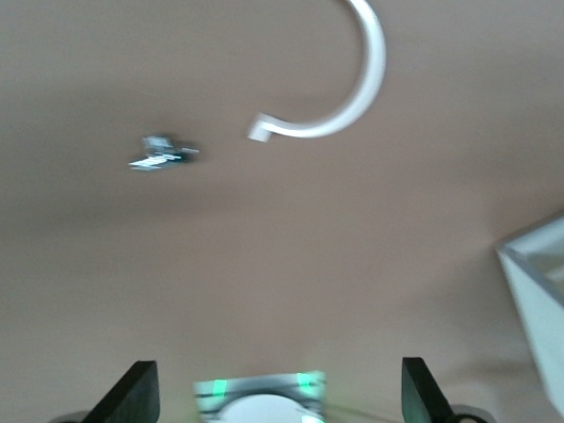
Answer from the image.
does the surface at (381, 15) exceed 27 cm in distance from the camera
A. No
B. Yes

B

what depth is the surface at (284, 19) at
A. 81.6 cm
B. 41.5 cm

B

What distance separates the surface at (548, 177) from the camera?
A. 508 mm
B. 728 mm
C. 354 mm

A

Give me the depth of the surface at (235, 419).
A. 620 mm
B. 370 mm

A

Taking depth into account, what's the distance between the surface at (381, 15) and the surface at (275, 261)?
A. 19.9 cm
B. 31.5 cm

B

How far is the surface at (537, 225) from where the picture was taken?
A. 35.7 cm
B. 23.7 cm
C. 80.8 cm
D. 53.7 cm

D

